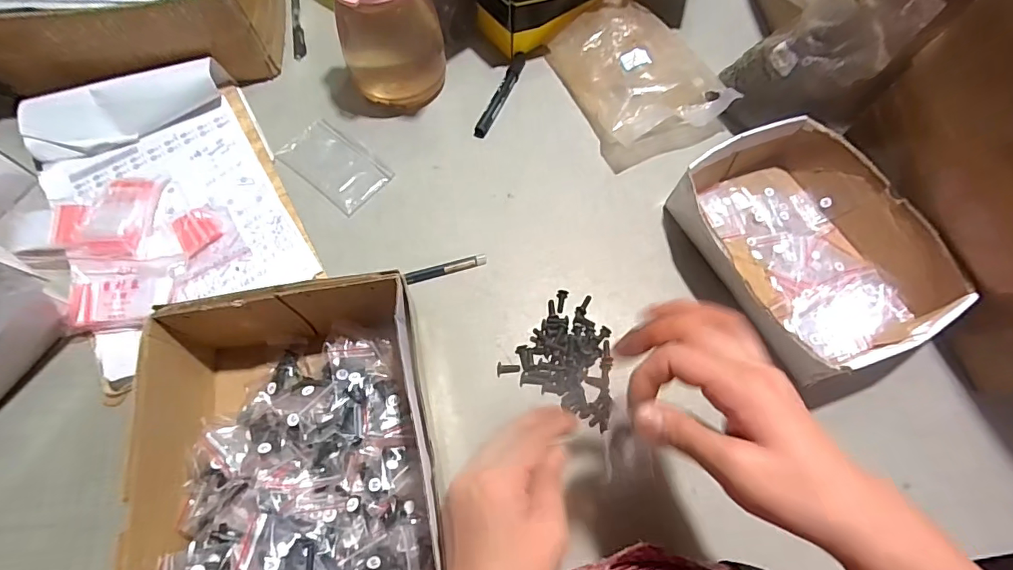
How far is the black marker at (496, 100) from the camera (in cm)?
60.0
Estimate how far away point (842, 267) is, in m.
0.461
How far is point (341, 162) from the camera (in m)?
0.555
